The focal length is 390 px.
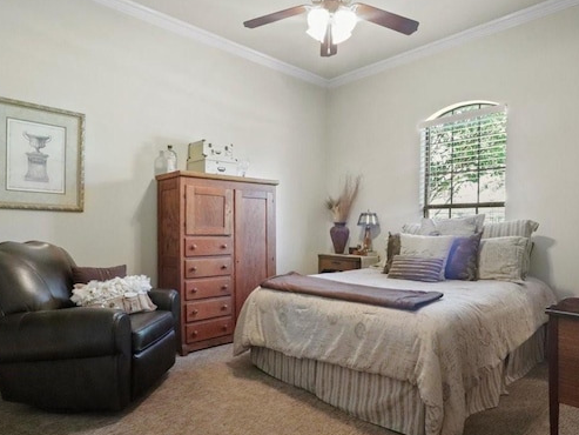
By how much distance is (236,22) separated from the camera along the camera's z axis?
151 inches

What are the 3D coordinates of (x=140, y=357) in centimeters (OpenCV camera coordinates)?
(-88, 84, 231)

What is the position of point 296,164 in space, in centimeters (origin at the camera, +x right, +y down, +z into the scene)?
(10, -69, 499)

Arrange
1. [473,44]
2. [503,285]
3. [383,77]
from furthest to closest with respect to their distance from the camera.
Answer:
1. [383,77]
2. [473,44]
3. [503,285]

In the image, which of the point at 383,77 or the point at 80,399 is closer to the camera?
the point at 80,399

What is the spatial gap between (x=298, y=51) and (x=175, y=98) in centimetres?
152

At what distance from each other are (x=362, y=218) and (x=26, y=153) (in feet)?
10.9

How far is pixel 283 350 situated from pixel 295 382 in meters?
0.25

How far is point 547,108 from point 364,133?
79.3 inches

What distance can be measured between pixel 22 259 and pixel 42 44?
1.77 m

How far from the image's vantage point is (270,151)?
186 inches

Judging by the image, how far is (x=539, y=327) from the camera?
282cm

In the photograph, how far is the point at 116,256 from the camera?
3.50 m

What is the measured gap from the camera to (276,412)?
2252 millimetres

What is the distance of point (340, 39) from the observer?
2.76 meters

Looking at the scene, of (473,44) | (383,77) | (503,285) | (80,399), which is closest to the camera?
(80,399)

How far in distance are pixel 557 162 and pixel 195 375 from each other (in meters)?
3.46

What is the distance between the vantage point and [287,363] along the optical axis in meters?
2.66

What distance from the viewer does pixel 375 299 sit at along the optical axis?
7.17 ft

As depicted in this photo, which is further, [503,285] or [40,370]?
[503,285]

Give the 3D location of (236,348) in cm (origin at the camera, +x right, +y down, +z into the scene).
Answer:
(-39, 99, 289)

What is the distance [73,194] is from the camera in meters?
3.27

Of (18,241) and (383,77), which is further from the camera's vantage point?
(383,77)
